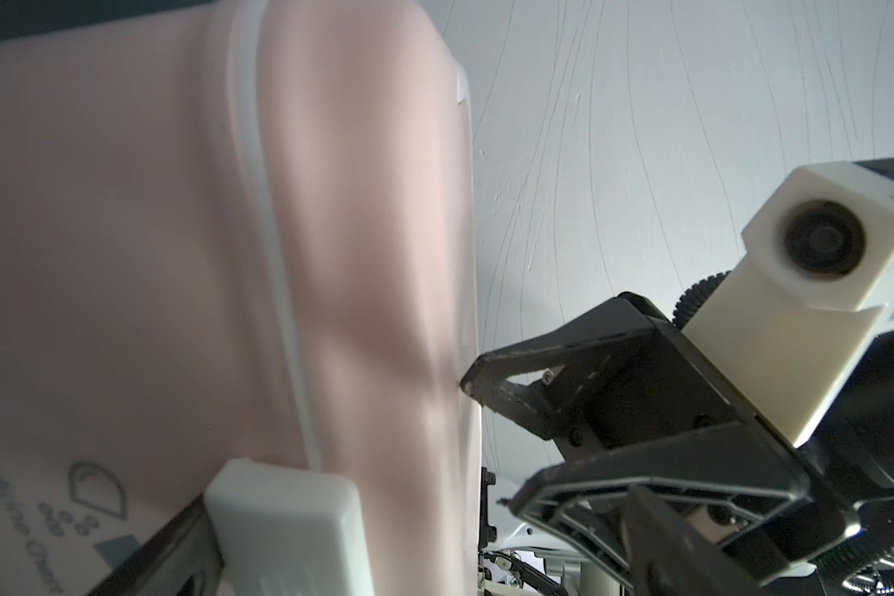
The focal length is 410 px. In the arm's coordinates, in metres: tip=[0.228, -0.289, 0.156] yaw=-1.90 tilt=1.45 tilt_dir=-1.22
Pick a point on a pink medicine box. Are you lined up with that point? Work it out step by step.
Pink medicine box: at (96, 210)
Going straight down, the gripper lands at: (112, 499)
Error right in the image ≈ -0.042 m
Error up in the image ≈ 0.058 m
Image right, in the arm's axes = (cos(yaw), sin(yaw)) = (cos(-1.90), sin(-1.90)) = (-0.323, -0.946)
Image up, in the arm's axes = (-sin(yaw), cos(yaw)) = (0.946, -0.323)
Move = error right × image right + error up × image up = -0.042 × (-0.323, -0.946) + 0.058 × (0.946, -0.323) = (0.068, 0.021) m
Goal = tip + move = (0.228, -0.289) + (0.068, 0.021) = (0.296, -0.268) m
Distance to move = √(0.068² + 0.021²) = 0.071 m
Lined up (within 0.02 m)? 0.071 ≥ 0.02, so no
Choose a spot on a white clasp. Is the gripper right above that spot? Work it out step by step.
White clasp: at (299, 534)
Going straight down, the gripper lands at: (112, 499)
Error right in the image ≈ -0.016 m (measured in the arm's xy plane; from this camera angle, the point appears right of the landing spot)
Error up in the image ≈ 0.000 m
Image right, in the arm's axes = (cos(yaw), sin(yaw)) = (cos(-1.90), sin(-1.90)) = (-0.323, -0.946)
Image up, in the arm's axes = (-sin(yaw), cos(yaw)) = (0.946, -0.323)
Move = error right × image right + error up × image up = -0.016 × (-0.323, -0.946) + 0.000 × (0.946, -0.323) = (0.005, 0.015) m
Goal = tip + move = (0.228, -0.289) + (0.005, 0.015) = (0.233, -0.274) m
Distance to move = √(0.005² + 0.015²) = 0.016 m
Lined up (within 0.02 m)? 0.016 < 0.02, so yes
